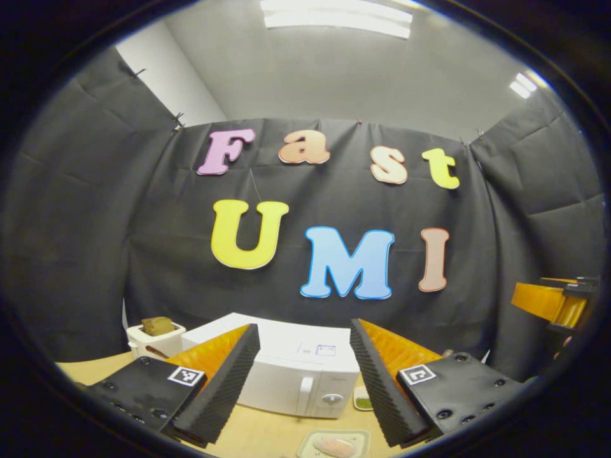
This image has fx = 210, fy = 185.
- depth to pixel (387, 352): 0.09 meters
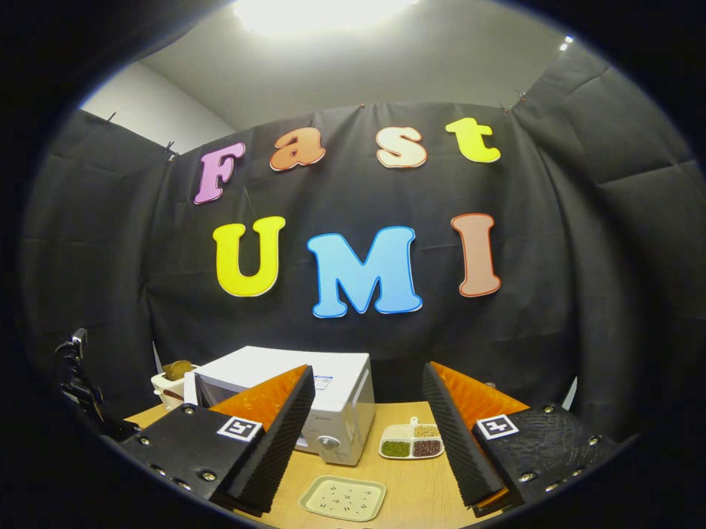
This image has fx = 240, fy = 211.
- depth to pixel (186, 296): 0.80 meters
